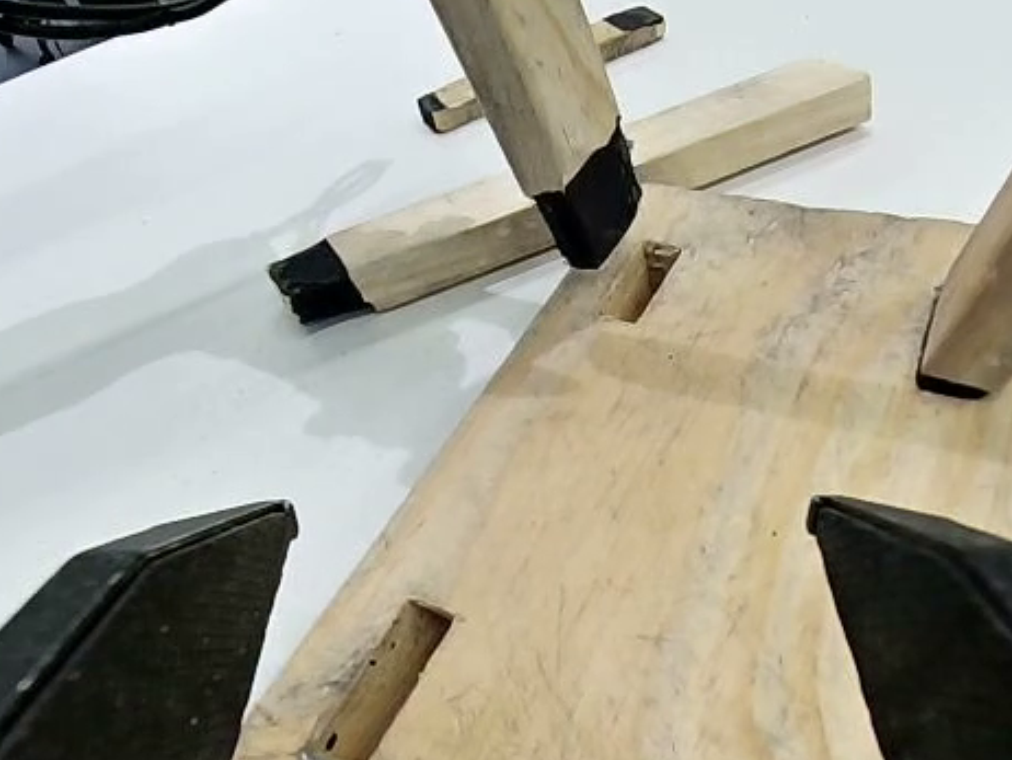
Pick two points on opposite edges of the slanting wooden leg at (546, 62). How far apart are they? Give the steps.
Real size ≈ 3.2 cm
Edge pixels: (481, 95), (593, 40)
Apparent size = √((593 - 481)² + (95 - 40)²) = 125 px
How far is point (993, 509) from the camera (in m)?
0.141
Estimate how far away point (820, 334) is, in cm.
17.8
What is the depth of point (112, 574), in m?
0.065
